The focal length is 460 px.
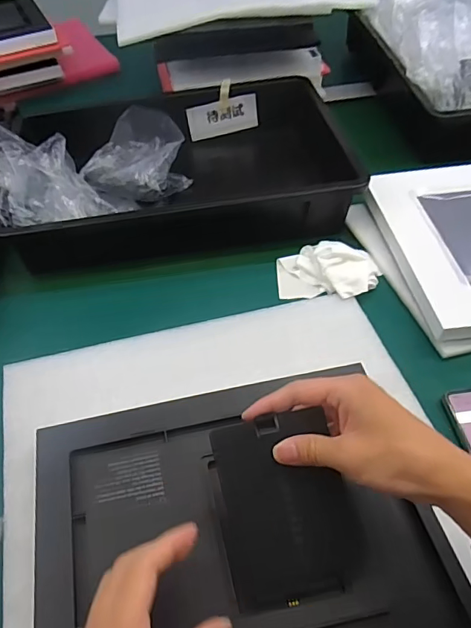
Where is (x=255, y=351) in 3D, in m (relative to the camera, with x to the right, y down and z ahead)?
(0.019, 0.039, 0.472)

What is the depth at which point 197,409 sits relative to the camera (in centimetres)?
41.7

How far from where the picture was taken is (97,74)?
2.905ft

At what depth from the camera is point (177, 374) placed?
1.495 ft

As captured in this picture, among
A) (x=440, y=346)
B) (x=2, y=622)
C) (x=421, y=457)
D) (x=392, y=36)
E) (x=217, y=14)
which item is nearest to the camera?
(x=421, y=457)

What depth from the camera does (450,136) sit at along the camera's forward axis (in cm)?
69.6

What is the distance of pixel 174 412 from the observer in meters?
0.414

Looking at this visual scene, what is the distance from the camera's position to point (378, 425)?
28.8 cm

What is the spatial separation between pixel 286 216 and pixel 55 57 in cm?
55.3

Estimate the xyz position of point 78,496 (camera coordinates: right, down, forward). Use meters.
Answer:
(-0.124, 0.144, 0.347)

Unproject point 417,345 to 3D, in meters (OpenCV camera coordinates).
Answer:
(0.180, 0.033, 0.482)

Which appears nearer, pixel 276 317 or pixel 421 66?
pixel 276 317

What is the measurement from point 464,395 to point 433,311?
0.088m

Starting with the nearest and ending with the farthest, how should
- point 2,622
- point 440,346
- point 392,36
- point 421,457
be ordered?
point 421,457
point 2,622
point 440,346
point 392,36

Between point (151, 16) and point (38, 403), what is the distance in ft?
1.685

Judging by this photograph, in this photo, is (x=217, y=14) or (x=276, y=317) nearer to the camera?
(x=276, y=317)

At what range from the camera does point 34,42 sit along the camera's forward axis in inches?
31.37

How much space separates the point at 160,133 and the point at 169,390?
0.366 m

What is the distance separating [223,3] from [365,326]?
0.452 meters

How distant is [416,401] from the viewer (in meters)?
0.435

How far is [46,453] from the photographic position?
373 millimetres

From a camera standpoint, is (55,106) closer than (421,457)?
No

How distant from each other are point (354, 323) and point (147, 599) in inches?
13.62
